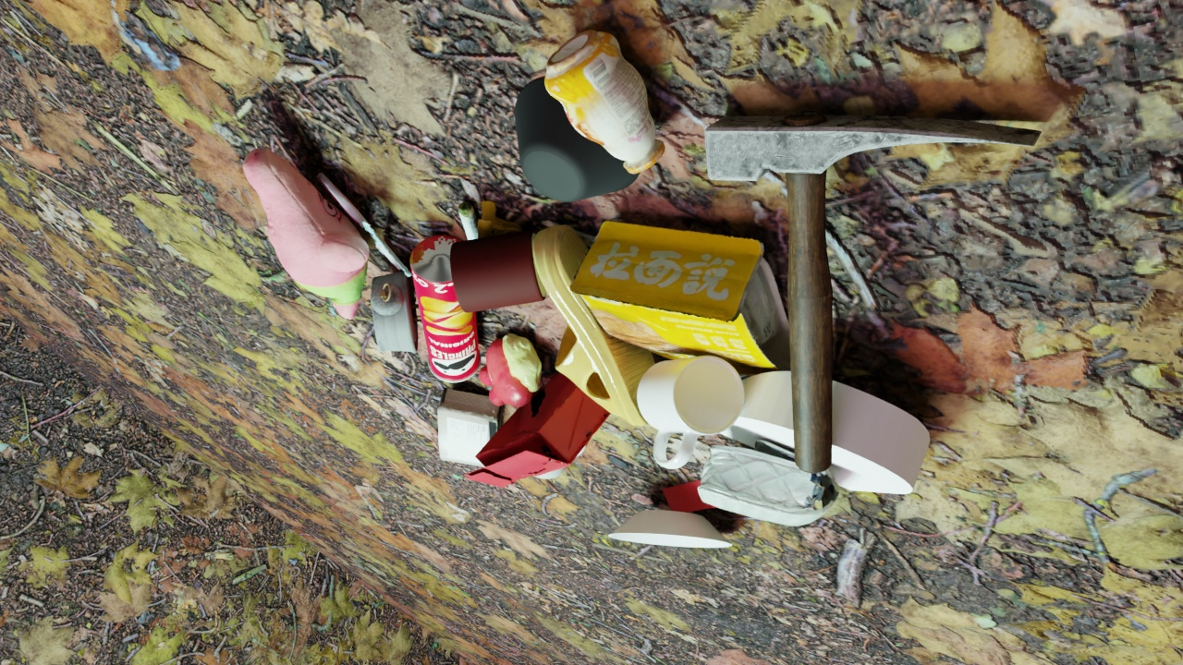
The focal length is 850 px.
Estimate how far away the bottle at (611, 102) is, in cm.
64.6
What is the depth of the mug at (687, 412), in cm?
82.4
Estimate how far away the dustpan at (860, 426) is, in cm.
85.6
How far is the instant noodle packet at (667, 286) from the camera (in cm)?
81.6
